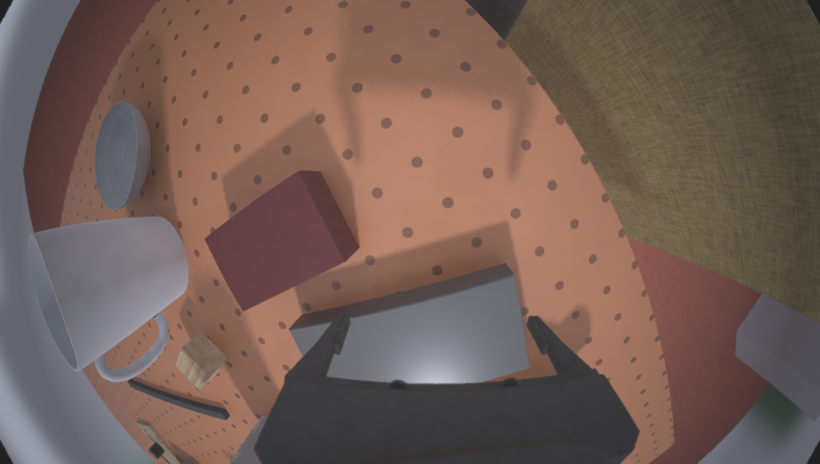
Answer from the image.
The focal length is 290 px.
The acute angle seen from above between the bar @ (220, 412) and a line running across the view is 10°.
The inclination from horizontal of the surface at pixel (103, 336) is 88°.
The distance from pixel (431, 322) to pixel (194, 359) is 20.9 cm.
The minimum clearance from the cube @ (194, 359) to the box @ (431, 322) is 10.4 cm.
